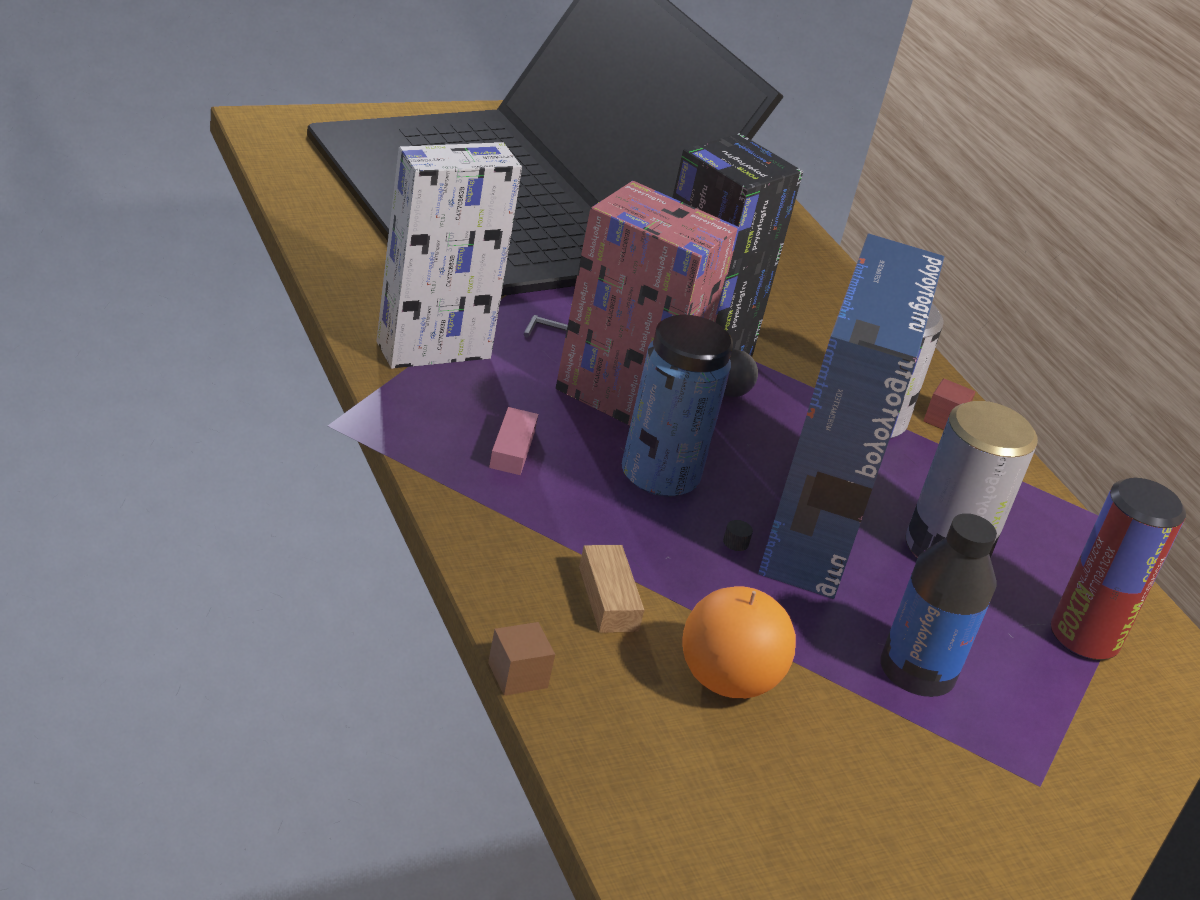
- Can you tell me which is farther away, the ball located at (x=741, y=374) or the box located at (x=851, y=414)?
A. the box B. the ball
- B
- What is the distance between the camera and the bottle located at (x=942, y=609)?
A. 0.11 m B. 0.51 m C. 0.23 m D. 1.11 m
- D
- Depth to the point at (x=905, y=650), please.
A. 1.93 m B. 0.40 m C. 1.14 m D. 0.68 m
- C
